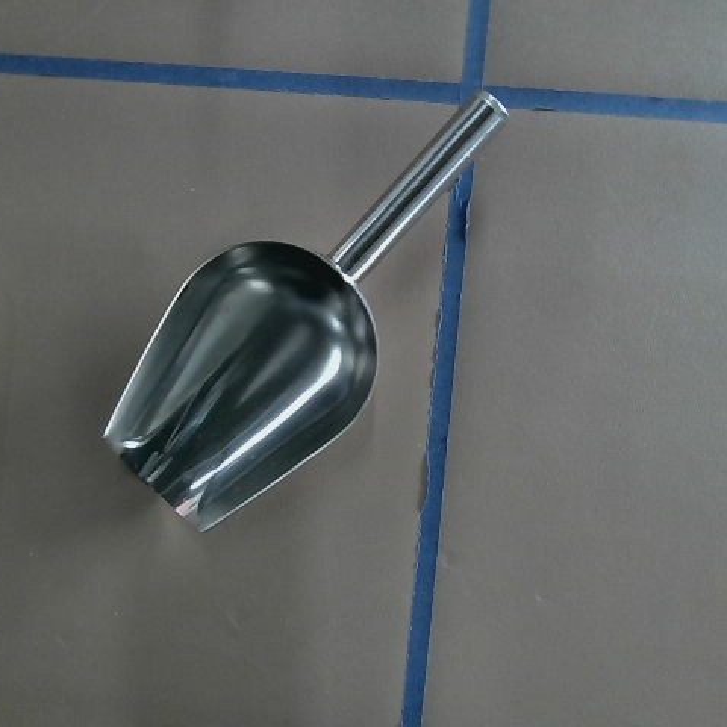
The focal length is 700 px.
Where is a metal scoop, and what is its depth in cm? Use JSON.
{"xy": [255, 371], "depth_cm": 33.2}
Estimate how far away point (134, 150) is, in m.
0.36
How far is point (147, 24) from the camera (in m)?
0.36
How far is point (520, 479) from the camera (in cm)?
35.9
